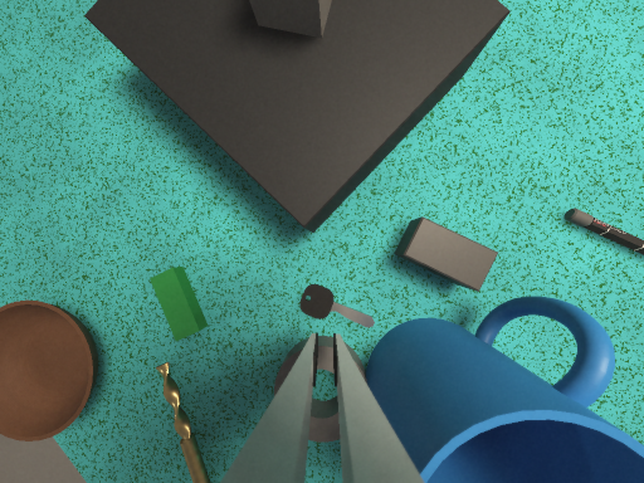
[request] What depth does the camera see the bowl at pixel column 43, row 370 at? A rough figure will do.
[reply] The camera is separated from the bowl at pixel column 43, row 370 by 19 centimeters.
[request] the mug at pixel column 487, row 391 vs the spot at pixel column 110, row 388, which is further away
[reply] When the mug at pixel column 487, row 391 and the spot at pixel column 110, row 388 are compared by camera distance, the farther is the spot at pixel column 110, row 388.
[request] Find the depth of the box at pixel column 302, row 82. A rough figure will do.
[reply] Along the camera's viewing axis, the box at pixel column 302, row 82 is 14 centimeters out.
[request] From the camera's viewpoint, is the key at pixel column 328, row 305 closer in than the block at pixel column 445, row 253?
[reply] no
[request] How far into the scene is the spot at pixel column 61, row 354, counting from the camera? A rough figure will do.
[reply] The camera is separated from the spot at pixel column 61, row 354 by 19 centimeters.
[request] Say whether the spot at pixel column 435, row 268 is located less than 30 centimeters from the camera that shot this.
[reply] yes
